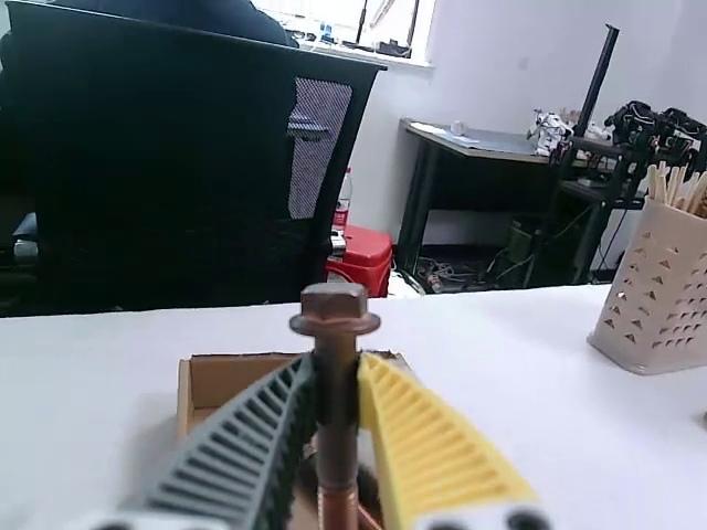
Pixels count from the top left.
Input: Length of the straight line joining the point at (323, 187) and the point at (529, 268), in cm? Reply in plain English.
Output: 156.8 centimeters
Input: Find how much deeper the point at (323, 187) is than the point at (93, 403) in this image. (in cm) Reply in plain English.
Output: Around 49.2 centimeters, I think.
Input: What is the distance between the camera and the point at (529, 465), in cm? Reply in plain English.
Output: It's 34.4 centimeters away.
Input: 100 centimeters: is the point at (451, 87) farther than that from the camera?
Output: yes
Input: Which is farther away in this picture, the point at (16, 337) or the point at (361, 25)? Reply in plain English.
Output: The point at (361, 25) is more distant.
Input: What's the z-distance of the point at (529, 268) from the camera, in cm? Reply in plain English.
Output: Close to 216.3 centimeters.
